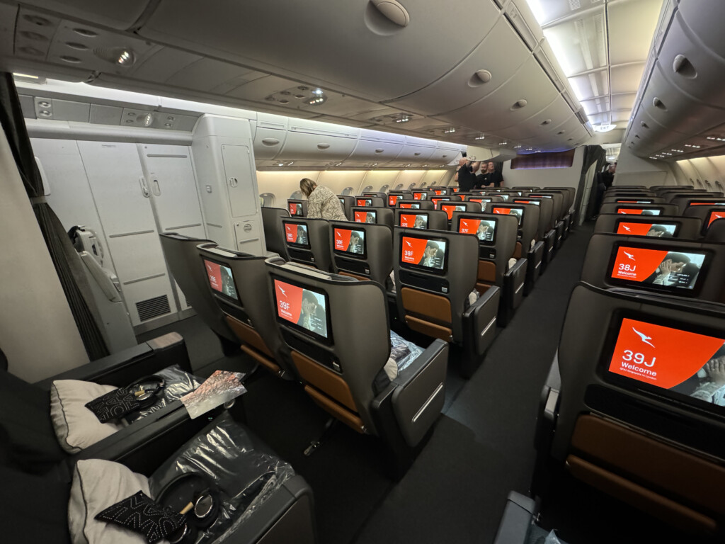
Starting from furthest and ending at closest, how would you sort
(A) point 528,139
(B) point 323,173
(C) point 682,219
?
1. (B) point 323,173
2. (A) point 528,139
3. (C) point 682,219

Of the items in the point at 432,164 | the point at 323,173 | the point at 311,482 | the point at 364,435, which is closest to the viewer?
the point at 311,482

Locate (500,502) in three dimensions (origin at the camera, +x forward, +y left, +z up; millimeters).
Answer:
(1601, -782, -1303)

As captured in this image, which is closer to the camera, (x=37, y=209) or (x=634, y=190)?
(x=37, y=209)

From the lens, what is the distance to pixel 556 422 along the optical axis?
4.11ft

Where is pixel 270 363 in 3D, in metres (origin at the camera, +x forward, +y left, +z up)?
(2.27, 0.74, -0.73)

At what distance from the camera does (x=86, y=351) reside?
7.53ft

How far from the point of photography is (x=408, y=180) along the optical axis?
13312 mm

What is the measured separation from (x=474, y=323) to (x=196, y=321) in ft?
12.5

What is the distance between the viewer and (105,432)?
52.3 inches

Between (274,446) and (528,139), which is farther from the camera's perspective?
(528,139)

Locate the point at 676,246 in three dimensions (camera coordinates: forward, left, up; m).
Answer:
(1.82, -2.01, 0.16)

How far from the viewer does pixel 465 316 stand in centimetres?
232

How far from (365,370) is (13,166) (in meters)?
2.67

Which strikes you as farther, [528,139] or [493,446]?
[528,139]

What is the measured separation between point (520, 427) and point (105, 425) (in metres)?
2.53

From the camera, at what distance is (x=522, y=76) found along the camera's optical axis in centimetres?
283

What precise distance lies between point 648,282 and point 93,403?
11.5ft

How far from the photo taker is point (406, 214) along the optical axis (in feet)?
13.1

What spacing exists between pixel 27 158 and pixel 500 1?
352cm

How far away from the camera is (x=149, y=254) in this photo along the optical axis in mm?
3947

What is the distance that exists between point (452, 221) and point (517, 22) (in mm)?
1878

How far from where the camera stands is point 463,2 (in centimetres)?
155
